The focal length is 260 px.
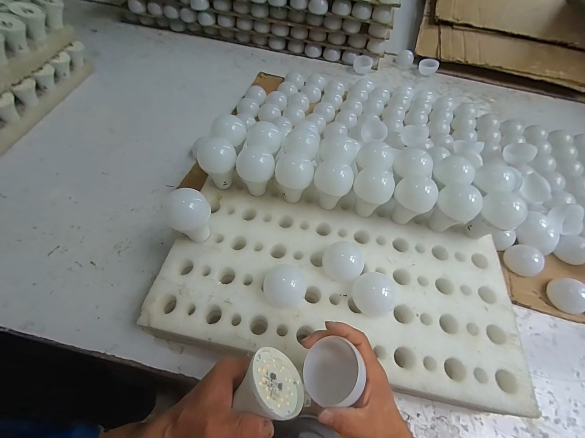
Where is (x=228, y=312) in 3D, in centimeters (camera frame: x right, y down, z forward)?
(-9.5, 13.9, 39.2)

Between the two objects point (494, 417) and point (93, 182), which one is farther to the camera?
point (93, 182)

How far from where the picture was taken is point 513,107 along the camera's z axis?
88.8cm

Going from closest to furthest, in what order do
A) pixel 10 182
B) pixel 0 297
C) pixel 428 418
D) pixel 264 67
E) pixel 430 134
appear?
1. pixel 428 418
2. pixel 0 297
3. pixel 10 182
4. pixel 430 134
5. pixel 264 67

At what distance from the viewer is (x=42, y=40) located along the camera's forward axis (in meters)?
0.727

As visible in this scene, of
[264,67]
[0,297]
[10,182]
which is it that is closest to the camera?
[0,297]

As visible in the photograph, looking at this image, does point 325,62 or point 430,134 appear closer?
point 430,134

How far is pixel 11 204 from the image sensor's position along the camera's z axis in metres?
0.561

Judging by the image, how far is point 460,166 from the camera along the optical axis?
18.43 inches

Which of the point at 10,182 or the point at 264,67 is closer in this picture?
the point at 10,182

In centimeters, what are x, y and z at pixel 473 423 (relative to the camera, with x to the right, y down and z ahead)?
(27.1, 30.7, 39.6)

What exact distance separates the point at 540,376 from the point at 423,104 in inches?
29.01

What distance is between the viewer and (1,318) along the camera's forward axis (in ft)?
1.435

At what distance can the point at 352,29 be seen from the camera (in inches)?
37.18

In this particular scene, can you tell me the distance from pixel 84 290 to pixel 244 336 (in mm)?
323

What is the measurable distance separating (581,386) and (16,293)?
965 millimetres

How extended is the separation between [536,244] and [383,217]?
34.3 cm

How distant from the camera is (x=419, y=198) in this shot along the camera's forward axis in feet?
1.420

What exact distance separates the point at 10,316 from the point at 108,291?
14.8cm

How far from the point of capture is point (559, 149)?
731 millimetres

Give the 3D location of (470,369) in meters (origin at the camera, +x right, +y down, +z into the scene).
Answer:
(0.248, 0.211, 0.369)

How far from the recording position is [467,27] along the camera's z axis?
1.064 meters

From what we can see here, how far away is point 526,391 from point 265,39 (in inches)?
48.29
